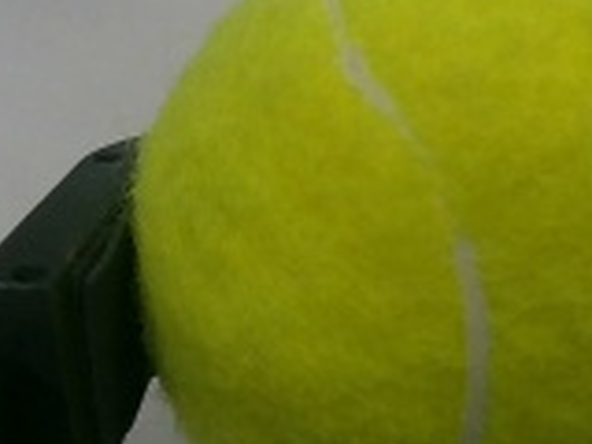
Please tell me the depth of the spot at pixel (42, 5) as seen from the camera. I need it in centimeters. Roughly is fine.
18cm.
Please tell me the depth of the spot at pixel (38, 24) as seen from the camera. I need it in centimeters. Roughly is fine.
18cm.
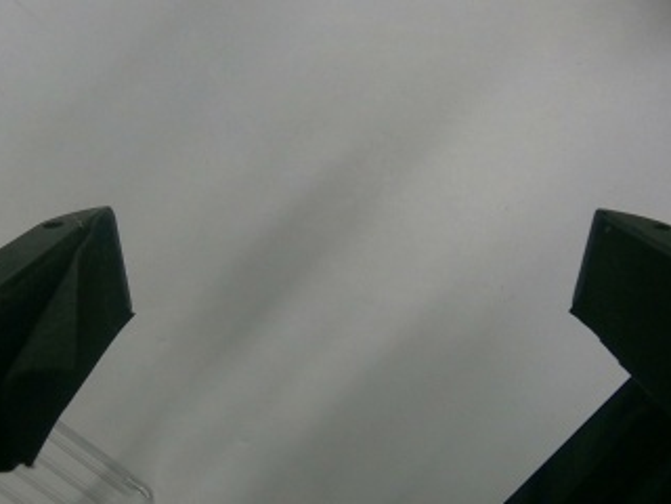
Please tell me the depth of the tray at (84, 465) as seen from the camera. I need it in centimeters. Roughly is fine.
19cm.
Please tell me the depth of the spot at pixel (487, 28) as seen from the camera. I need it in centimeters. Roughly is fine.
18cm.
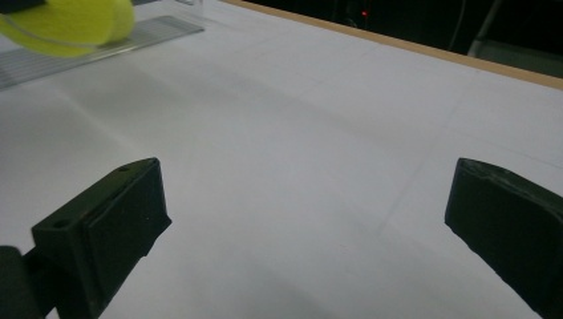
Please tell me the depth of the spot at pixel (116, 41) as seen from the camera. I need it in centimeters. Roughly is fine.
34cm.
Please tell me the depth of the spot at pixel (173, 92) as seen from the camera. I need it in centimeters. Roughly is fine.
26cm.
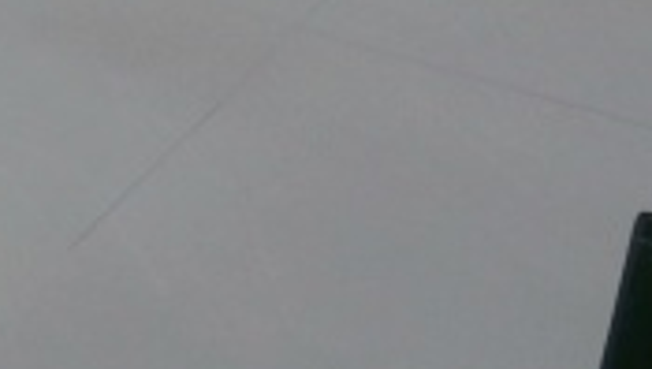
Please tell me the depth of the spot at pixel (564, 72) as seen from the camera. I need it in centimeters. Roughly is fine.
29cm.
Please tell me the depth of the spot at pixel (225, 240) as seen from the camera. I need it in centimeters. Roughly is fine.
20cm.
